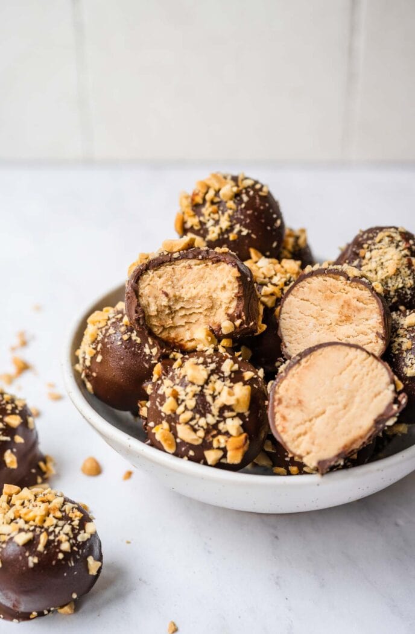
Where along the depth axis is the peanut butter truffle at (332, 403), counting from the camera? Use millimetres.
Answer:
261
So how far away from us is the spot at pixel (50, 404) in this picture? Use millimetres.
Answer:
358
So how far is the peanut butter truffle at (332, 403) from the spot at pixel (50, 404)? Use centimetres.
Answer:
12.9
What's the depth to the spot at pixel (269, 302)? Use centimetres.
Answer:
30.1
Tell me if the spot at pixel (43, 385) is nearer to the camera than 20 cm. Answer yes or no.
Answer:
No
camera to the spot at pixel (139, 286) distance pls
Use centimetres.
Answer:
28.8
